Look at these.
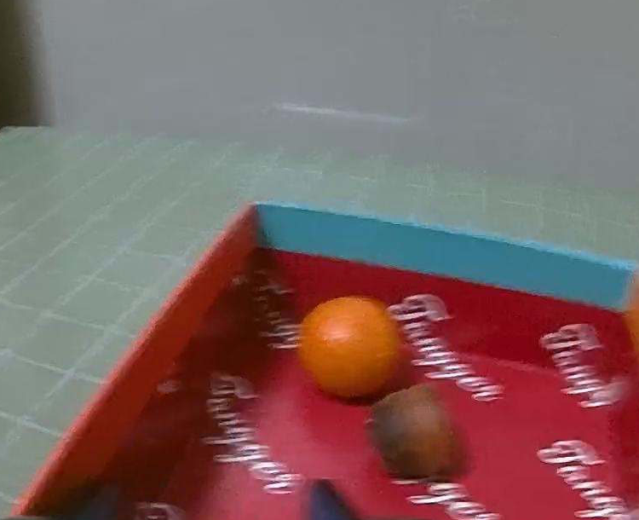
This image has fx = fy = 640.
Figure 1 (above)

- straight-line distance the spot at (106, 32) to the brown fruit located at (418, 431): 50 centimeters.
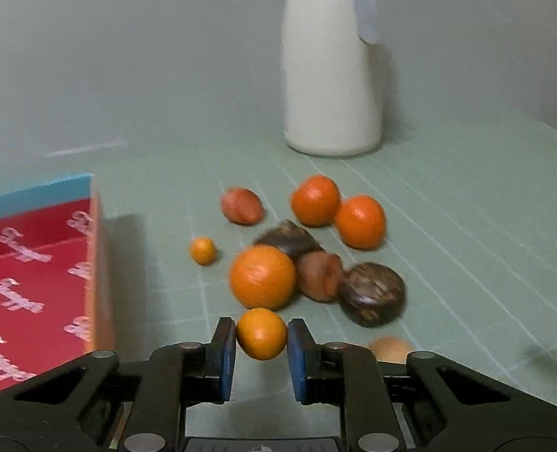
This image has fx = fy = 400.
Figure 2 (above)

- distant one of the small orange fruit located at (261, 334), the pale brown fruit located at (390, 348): The pale brown fruit.
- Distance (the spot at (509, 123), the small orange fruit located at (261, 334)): 71 centimeters.
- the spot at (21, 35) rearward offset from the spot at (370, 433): 36 centimeters.
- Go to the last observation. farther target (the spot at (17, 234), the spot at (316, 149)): The spot at (316, 149).
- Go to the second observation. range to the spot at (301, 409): 18 centimeters.
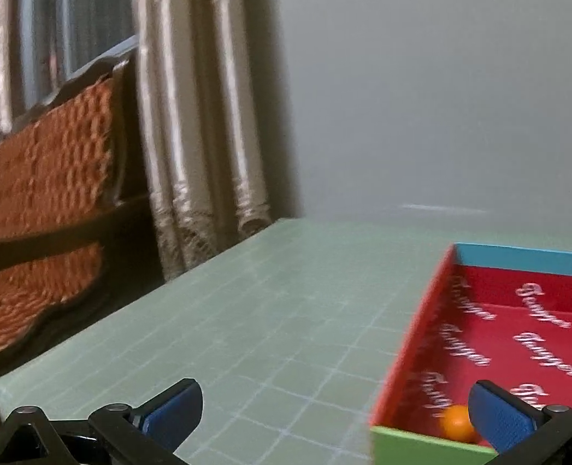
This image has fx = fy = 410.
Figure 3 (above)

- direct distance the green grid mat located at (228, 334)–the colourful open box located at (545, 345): 26 centimeters.
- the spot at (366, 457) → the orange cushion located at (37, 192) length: 116 centimeters.
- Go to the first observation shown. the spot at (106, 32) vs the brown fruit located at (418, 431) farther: The spot at (106, 32).
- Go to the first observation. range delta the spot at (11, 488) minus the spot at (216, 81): -36 centimeters.
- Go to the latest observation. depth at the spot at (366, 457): 19 centimeters.
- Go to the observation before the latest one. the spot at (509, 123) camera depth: 64 centimeters.
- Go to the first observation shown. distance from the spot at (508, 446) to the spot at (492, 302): 6 centimeters.
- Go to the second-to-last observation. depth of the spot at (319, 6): 39 centimeters.
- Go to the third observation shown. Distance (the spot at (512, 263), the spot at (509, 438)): 26 centimeters.
